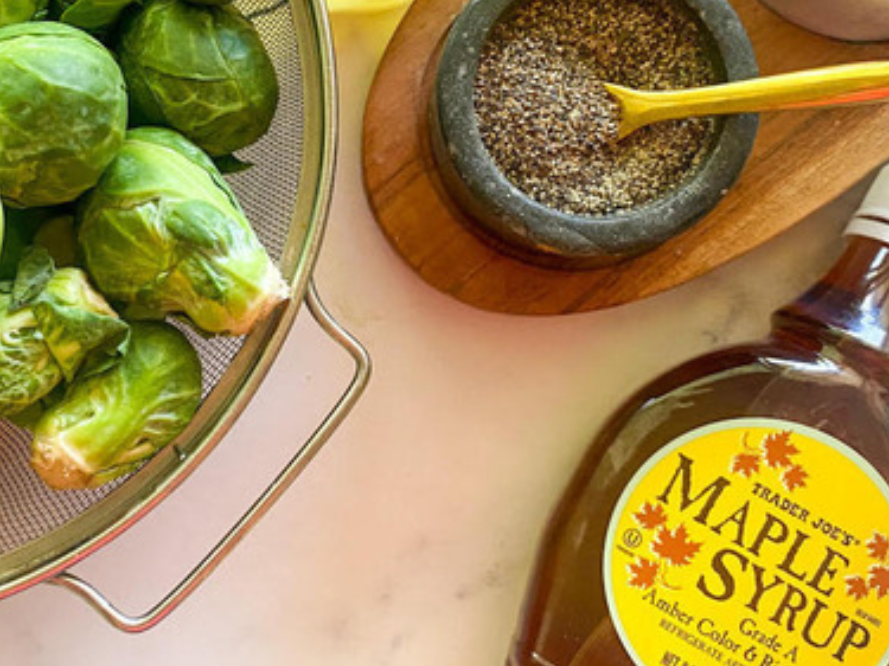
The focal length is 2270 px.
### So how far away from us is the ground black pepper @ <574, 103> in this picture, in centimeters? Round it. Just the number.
53

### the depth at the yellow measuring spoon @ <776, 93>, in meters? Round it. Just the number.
0.51

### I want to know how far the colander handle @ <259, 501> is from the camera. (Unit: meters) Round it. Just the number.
0.51

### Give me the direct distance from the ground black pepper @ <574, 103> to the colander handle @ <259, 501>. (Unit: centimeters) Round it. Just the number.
12

